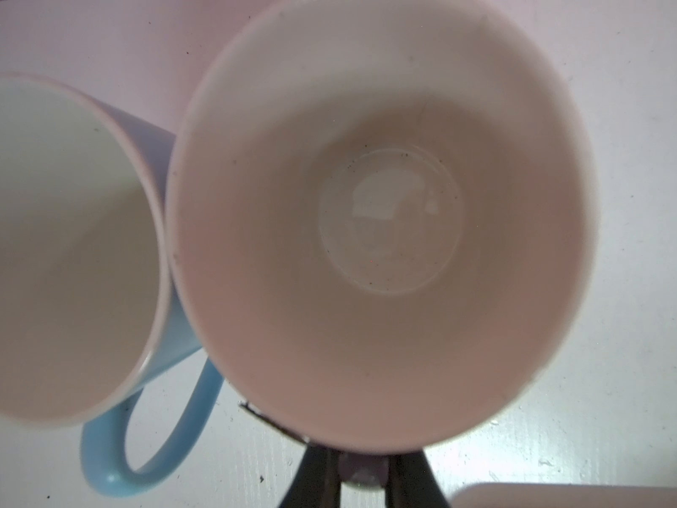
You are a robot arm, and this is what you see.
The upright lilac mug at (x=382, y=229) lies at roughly 5.5 inches from the camera.
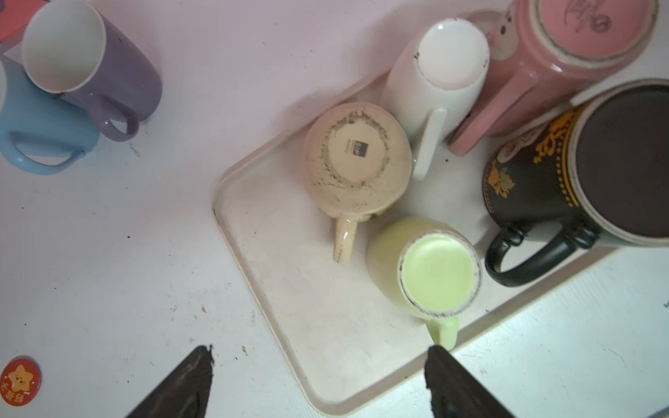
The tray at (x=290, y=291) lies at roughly 11.6 inches from the camera.
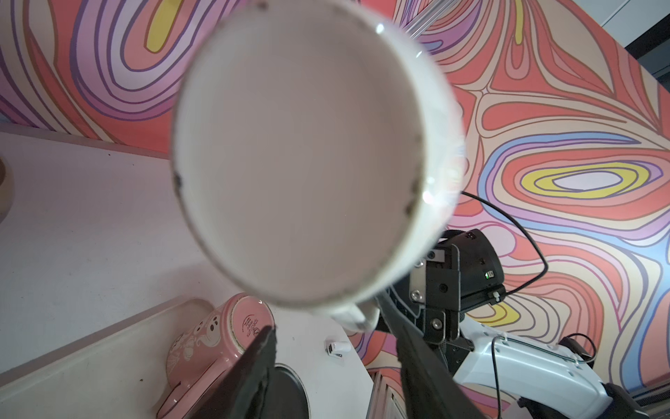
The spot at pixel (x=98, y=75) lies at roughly 14.0 inches from the camera.
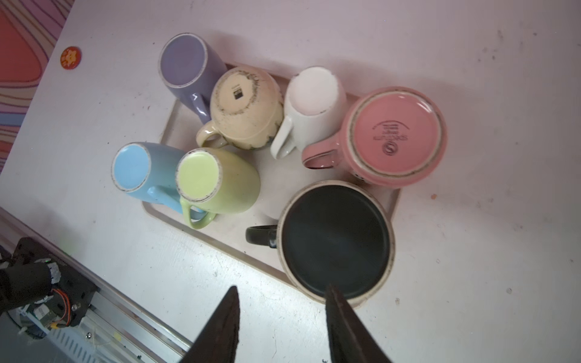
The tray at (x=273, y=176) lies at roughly 12.3 inches from the camera.
